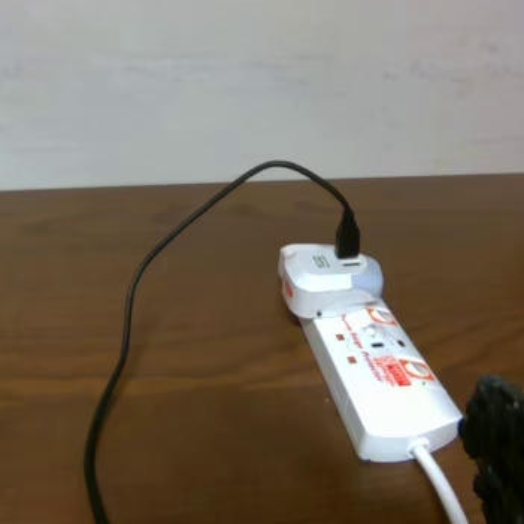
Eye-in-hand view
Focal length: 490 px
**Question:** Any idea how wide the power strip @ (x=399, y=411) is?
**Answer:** 0.065 meters.

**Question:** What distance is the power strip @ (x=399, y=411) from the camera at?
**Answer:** 0.278 meters.

